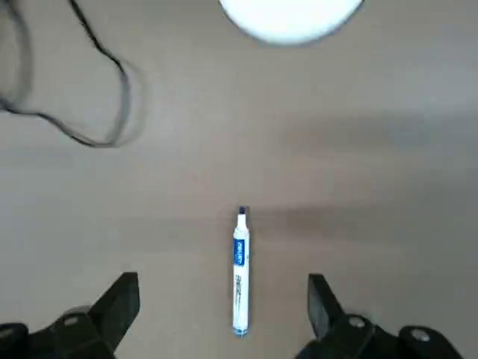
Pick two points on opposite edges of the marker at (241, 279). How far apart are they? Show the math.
Real size ≈ 14.3 cm
Edge pixels: (241, 206), (241, 336)
Apparent size = 336 − 206 = 130 px
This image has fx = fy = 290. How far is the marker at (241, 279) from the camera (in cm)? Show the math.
Depth = focal length × real size / apparent size = 290 × 14.3 / 130 = 31.9 cm
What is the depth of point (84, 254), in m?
0.335
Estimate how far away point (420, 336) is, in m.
0.087
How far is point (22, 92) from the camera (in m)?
0.308
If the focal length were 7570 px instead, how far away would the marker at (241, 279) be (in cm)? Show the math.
Depth = focal length × real size / apparent size = 7570 × 14.3 / 130 = 832.7 cm
